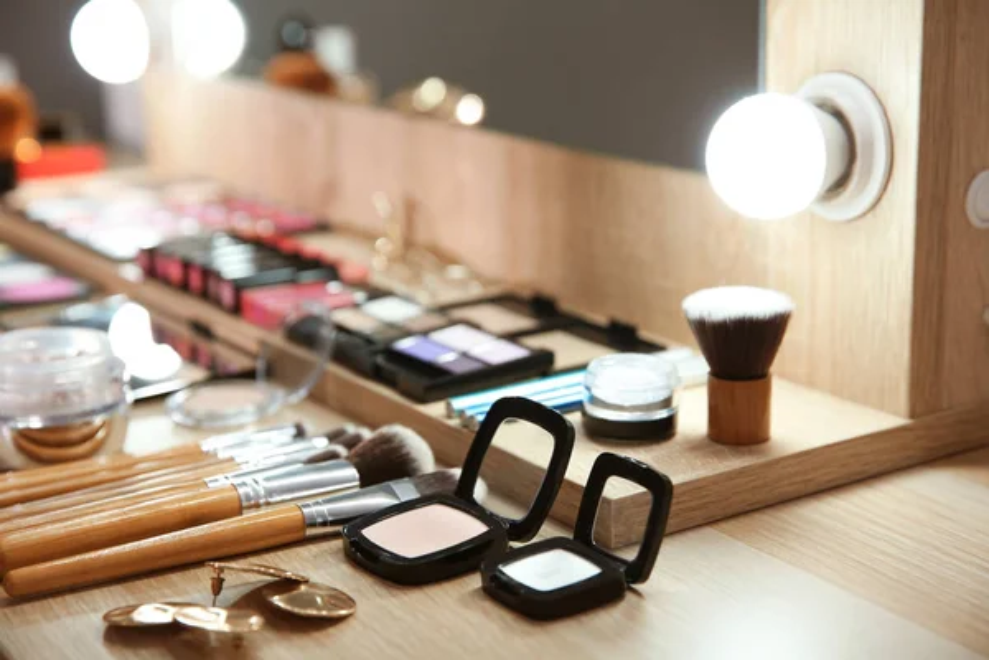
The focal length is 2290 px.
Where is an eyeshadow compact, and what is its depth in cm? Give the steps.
Location: (460, 513)
Edges: (374, 573), (572, 428)
Apparent size = sqrt((572 - 374)^2 + (573 - 428)^2) = 245 px
Real size: about 9.0 cm
Distance = focal length * real size / apparent size = 2290 * 9.0 / 245 = 84.1 cm
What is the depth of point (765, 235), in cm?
98.3
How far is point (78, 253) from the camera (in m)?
1.27
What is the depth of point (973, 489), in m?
0.90
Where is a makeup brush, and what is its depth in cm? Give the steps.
Location: (739, 357)
Edges: (737, 287), (739, 444)
Apparent size = sqrt((739 - 737)^2 + (444 - 287)^2) = 157 px
Real size: about 6.0 cm
Distance = focal length * real size / apparent size = 2290 * 6.0 / 157 = 87.5 cm
